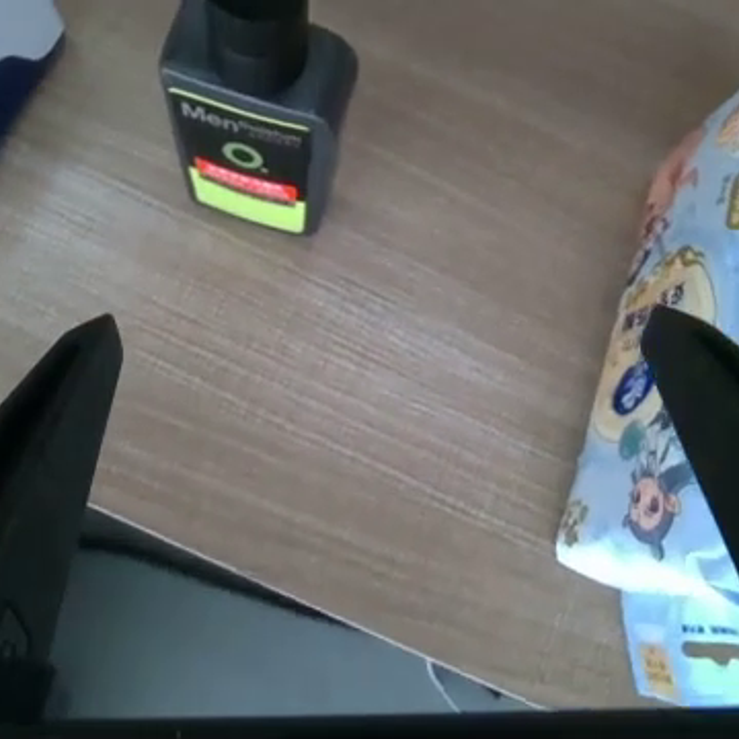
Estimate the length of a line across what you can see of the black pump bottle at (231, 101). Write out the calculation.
Real size ≈ 6.5 cm
Endpoints: (160, 85), (342, 127)
Size in pixels = √((342 − 160)² + (127 − 85)²) = 187 px
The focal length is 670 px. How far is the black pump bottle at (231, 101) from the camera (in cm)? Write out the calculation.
Depth = focal length × real size / size in pixels = 670 × 6.5 / 187 = 23.3 cm
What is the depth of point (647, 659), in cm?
29.1
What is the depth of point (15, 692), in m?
0.060
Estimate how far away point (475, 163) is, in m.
0.337
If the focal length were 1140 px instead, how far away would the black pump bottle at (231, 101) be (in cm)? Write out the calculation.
Depth = focal length × real size / size in pixels = 1140 × 6.5 / 187 = 39.6 cm
